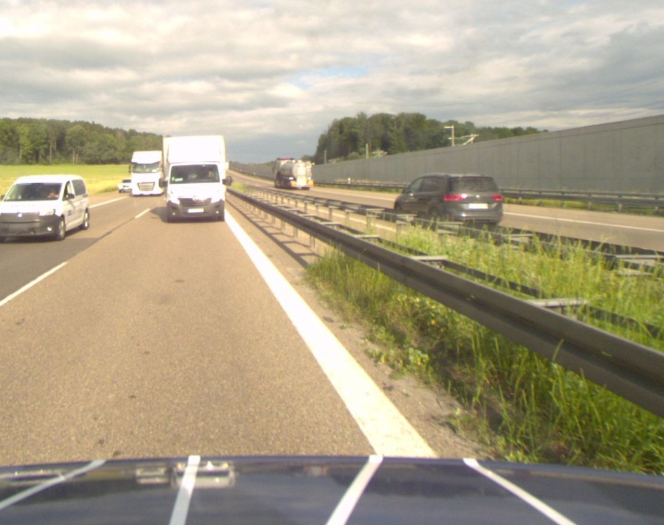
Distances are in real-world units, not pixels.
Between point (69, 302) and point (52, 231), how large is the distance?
640 cm

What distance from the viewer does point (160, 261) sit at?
34.0ft

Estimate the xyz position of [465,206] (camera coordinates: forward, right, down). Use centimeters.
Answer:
(1482, 313, -146)

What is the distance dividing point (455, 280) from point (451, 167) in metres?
51.4

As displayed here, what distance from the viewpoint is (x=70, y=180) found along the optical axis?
14.2m

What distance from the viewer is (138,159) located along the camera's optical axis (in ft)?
140

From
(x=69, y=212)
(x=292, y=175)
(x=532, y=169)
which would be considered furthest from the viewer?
(x=292, y=175)

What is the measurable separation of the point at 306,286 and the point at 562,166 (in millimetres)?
37530

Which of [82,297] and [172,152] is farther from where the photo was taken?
[172,152]

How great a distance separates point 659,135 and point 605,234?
20.0 m

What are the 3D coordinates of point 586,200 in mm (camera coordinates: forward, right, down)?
(30938, 12064, -3322)

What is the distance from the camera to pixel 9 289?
7.59 meters

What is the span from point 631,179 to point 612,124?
355cm

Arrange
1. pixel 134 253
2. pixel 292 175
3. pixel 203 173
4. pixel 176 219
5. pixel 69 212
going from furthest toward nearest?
pixel 292 175 > pixel 203 173 > pixel 176 219 > pixel 69 212 > pixel 134 253

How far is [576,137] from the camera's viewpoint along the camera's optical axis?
40084 millimetres

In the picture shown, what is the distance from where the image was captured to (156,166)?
4496 centimetres

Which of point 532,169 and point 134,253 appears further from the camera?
point 532,169

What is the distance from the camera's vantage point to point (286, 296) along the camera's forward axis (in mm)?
7723

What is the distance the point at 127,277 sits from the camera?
8.78m

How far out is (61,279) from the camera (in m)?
8.43

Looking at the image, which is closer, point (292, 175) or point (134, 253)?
point (134, 253)

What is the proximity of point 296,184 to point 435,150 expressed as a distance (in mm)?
14417

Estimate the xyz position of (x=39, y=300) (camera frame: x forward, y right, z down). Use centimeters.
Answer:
(697, -412, 59)
